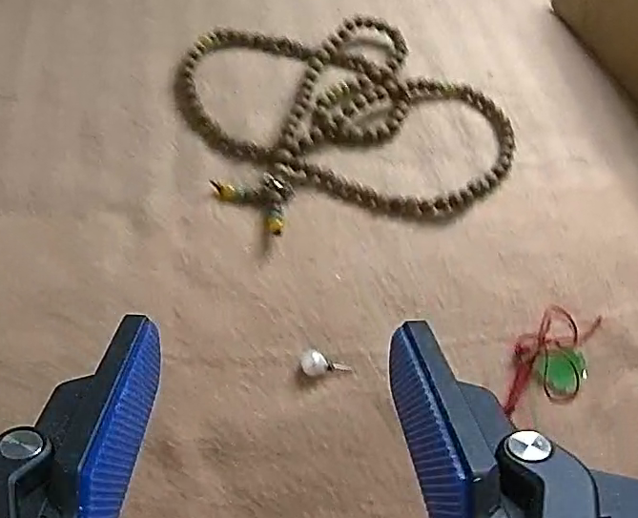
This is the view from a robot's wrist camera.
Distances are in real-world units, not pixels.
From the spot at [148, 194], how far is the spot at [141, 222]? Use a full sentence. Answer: The distance separating the spot at [148, 194] and the spot at [141, 222] is roughly 13 mm.
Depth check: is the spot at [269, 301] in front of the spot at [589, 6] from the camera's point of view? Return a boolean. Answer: True
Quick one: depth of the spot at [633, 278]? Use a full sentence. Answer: The spot at [633, 278] appears at a camera distance of 253 mm.
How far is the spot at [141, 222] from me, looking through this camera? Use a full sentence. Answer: The spot at [141, 222] lies at roughly 227 mm from the camera.
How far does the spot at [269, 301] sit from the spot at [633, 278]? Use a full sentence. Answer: The 3D distance between the spot at [633, 278] and the spot at [269, 301] comes to 171 mm.
